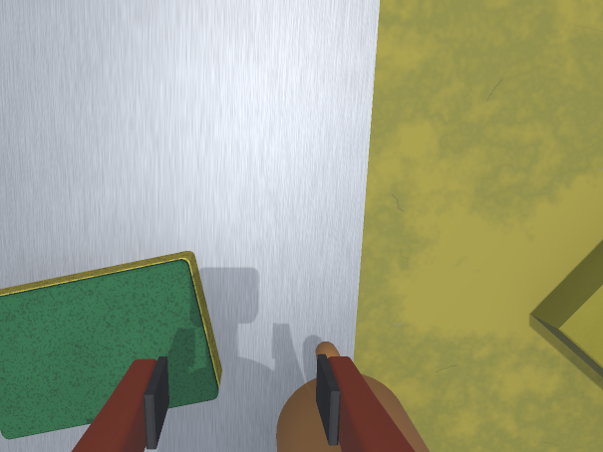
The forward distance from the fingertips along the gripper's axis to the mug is 0.07 m.
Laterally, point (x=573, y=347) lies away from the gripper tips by 0.18 m to the right.
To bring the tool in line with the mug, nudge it right.
